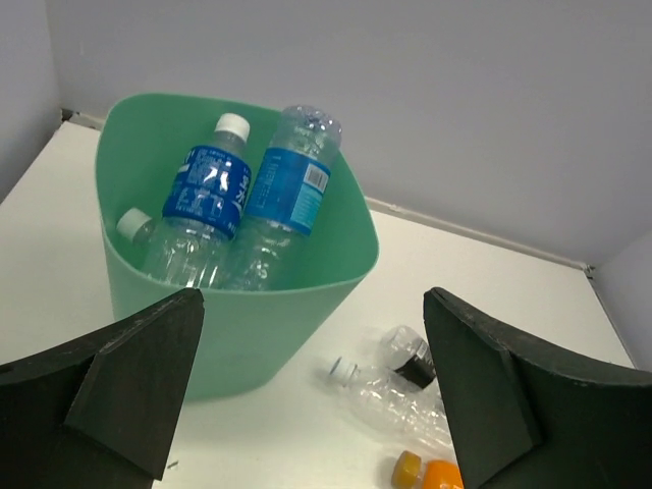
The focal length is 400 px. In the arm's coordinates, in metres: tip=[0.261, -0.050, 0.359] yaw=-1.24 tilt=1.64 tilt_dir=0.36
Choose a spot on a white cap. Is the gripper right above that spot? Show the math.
White cap: pixel (229, 122)
Spot straight below the gripper: below the picture
Gap right in the picture: about -0.056 m
Gap up in the picture: about 0.241 m
Picture right, in the arm's axes = (cos(yaw), sin(yaw)) = (cos(-1.24), sin(-1.24)) = (0.325, -0.946)
Picture up, in the arm's axes = (-sin(yaw), cos(yaw)) = (0.946, 0.325)
Move = gap right * picture right + gap up * picture up = -0.056 * (0.325, -0.946) + 0.241 * (0.946, 0.325) = (0.210, 0.131) m
Target = tip + move = (0.261, -0.050) + (0.210, 0.131) = (0.471, 0.081) m
Distance to move = sqrt(0.210^2 + 0.131^2) = 0.248 m
Lined up (within 0.02 m)? 0.248 >= 0.02, so no
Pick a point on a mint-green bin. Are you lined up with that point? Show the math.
Mint-green bin: pixel (255, 330)
Spot straight below the gripper: below the picture
Gap right in the picture: about 0.004 m
Gap up in the picture: about 0.071 m
Picture right, in the arm's axes = (cos(yaw), sin(yaw)) = (cos(-1.24), sin(-1.24)) = (0.325, -0.946)
Picture up, in the arm's axes = (-sin(yaw), cos(yaw)) = (0.946, 0.325)
Move = gap right * picture right + gap up * picture up = 0.004 * (0.325, -0.946) + 0.071 * (0.946, 0.325) = (0.068, 0.019) m
Target = tip + move = (0.261, -0.050) + (0.068, 0.019) = (0.329, -0.031) m
Distance to move = sqrt(0.068^2 + 0.019^2) = 0.071 m
Lined up (within 0.02 m)? 0.071 >= 0.02, so no
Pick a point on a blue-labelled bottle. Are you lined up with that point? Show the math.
Blue-labelled bottle: pixel (281, 209)
Spot straight below the gripper: below the picture
Gap right in the picture: about 0.004 m
Gap up in the picture: about 0.162 m
Picture right, in the arm's axes = (cos(yaw), sin(yaw)) = (cos(-1.24), sin(-1.24)) = (0.325, -0.946)
Picture up, in the arm's axes = (-sin(yaw), cos(yaw)) = (0.946, 0.325)
Move = gap right * picture right + gap up * picture up = 0.004 * (0.325, -0.946) + 0.162 * (0.946, 0.325) = (0.155, 0.049) m
Target = tip + move = (0.261, -0.050) + (0.155, 0.049) = (0.416, -0.001) m
Distance to move = sqrt(0.155^2 + 0.049^2) = 0.163 m
Lined up (within 0.02 m)? 0.163 >= 0.02, so no
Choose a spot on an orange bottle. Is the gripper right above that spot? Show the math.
Orange bottle: pixel (435, 474)
Spot straight below the gripper: below the picture
Gap right in the picture: about 0.251 m
Gap up in the picture: about 0.030 m
Picture right, in the arm's axes = (cos(yaw), sin(yaw)) = (cos(-1.24), sin(-1.24)) = (0.325, -0.946)
Picture up, in the arm's axes = (-sin(yaw), cos(yaw)) = (0.946, 0.325)
Move = gap right * picture right + gap up * picture up = 0.251 * (0.325, -0.946) + 0.030 * (0.946, 0.325) = (0.110, -0.228) m
Target = tip + move = (0.261, -0.050) + (0.110, -0.228) = (0.371, -0.278) m
Distance to move = sqrt(0.110^2 + (-0.228)^2) = 0.253 m
Lined up (within 0.02 m)? 0.253 >= 0.02, so no
